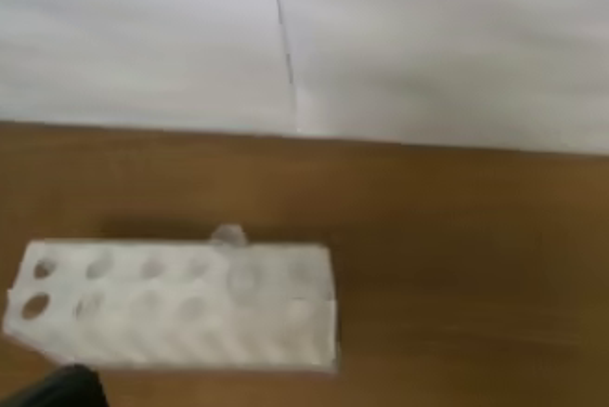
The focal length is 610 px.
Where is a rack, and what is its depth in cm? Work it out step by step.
Position in the image: (171, 307)
Edge pixels: (8, 293), (335, 300)
Size in pixels = sqrt((335 - 8)^2 + (300 - 293)^2) = 327 px
Actual size ≈ 19.1 cm
Depth = focal length * actual size / size in pixels = 610 * 19.1 / 327 = 35.6 cm
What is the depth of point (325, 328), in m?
0.38
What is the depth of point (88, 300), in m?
0.35
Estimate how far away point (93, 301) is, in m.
0.35
